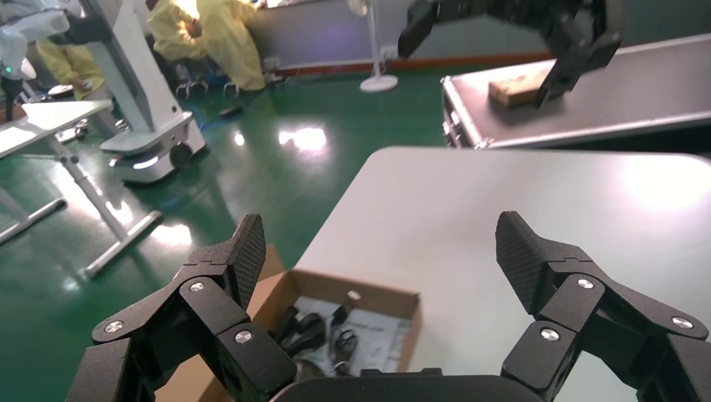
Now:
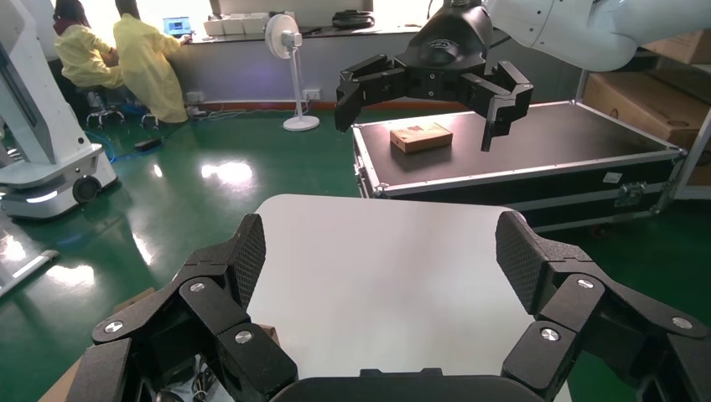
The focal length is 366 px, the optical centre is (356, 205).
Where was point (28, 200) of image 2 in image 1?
[135, 166]
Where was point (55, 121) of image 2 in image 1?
[152, 90]
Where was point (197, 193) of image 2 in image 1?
[279, 157]
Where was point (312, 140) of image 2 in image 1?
[391, 101]
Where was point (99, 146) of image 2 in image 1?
[189, 115]
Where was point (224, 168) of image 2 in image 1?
[299, 135]
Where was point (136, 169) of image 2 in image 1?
[221, 136]
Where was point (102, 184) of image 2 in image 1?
[193, 151]
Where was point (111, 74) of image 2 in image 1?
[195, 45]
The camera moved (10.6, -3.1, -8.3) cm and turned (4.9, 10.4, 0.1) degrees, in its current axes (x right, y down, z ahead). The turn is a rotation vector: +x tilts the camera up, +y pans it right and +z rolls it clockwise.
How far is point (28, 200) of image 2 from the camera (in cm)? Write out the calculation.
In image 1: (135, 166)
Lens distortion: small
Corrected for the turn = (135, 166) rotated by (-4.9, -10.4, -0.1) degrees = (34, 195)
Shift in x = 34 - 28 = 6 px, too small to triangulate
Estimated depth ≈ 211.9 cm
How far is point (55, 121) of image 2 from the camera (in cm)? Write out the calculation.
In image 1: (152, 90)
Lens distortion: small
Corrected for the turn = (152, 90) rotated by (-4.9, -10.4, -0.1) degrees = (61, 112)
Shift in y = 112 - 121 = -9 px, too small to triangulate
Estimated depth ≈ 217.5 cm
